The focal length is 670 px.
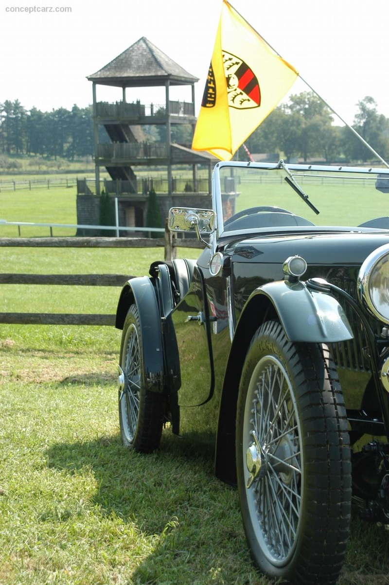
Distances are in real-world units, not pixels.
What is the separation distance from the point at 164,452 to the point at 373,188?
2103mm

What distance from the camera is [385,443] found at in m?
2.49

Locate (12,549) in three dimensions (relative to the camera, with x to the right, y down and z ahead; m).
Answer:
(-0.78, 1.10, 2.88)

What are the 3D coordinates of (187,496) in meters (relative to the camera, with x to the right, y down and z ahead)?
(-0.03, 1.06, 3.50)

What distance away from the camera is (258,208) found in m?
4.08

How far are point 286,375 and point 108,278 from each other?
6710mm

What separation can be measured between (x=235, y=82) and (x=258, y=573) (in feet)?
17.5

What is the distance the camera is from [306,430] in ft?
7.34

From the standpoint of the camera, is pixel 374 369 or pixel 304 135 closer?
pixel 374 369

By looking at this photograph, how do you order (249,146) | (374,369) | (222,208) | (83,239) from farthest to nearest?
(249,146), (83,239), (222,208), (374,369)

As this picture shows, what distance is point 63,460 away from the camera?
4.20 metres

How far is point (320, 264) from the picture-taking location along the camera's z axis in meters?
2.69

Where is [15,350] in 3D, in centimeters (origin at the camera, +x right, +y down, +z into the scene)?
(-228, 75, 860)

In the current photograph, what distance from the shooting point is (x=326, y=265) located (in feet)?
8.77

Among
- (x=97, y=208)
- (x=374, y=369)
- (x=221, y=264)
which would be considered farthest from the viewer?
(x=97, y=208)

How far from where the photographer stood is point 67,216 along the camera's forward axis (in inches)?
2640

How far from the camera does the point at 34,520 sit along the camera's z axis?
3201 mm

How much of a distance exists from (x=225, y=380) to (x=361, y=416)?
69 cm

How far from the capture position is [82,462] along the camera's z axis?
4.15 metres

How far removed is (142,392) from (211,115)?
149 inches

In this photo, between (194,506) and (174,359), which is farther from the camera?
(174,359)

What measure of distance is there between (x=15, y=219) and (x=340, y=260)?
6432 centimetres

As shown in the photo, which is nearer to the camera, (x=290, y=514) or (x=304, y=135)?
(x=290, y=514)
